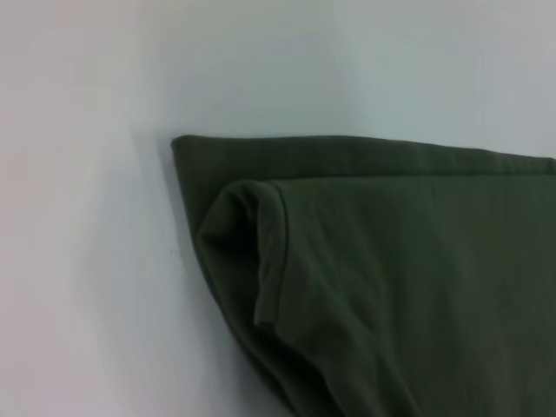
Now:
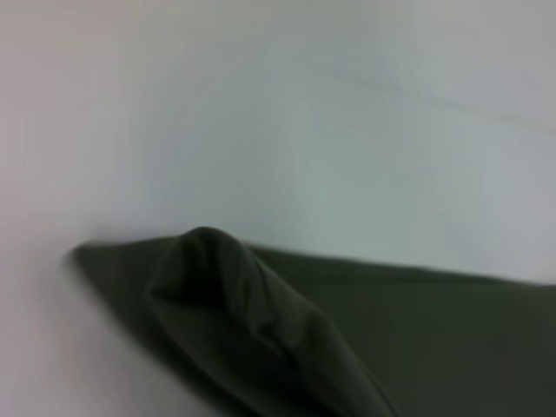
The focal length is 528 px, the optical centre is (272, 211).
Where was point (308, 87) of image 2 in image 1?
out of view
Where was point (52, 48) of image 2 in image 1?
out of view
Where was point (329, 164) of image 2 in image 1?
[378, 14]
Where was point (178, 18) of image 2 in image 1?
out of view
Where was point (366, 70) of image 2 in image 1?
out of view
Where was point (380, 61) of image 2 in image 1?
out of view
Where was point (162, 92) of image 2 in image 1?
out of view
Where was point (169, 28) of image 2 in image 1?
out of view
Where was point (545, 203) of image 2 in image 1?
out of view
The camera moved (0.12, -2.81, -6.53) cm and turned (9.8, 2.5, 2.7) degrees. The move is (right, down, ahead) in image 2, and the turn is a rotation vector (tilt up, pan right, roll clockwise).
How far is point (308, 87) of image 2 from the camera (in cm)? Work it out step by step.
Same point in image 1: out of view, so can't triangulate
Depth by eye ≈ 42.7 cm
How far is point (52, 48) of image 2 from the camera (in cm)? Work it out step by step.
Same point in image 1: out of view, so can't triangulate
Depth by eye ≈ 30.8 cm
